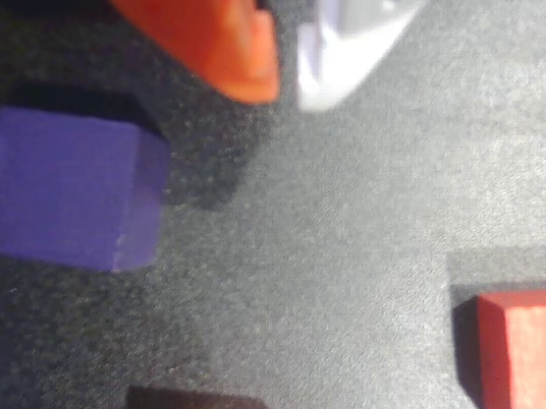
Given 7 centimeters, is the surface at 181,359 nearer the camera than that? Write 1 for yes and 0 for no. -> 0
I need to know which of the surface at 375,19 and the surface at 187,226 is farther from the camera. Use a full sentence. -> Of the surface at 375,19 and the surface at 187,226, the camera is farther from the surface at 187,226.
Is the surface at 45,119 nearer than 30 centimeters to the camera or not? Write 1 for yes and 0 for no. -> 1
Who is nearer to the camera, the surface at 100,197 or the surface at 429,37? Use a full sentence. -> In this photo, of the surface at 100,197 and the surface at 429,37, the one closer to the camera is the surface at 100,197.
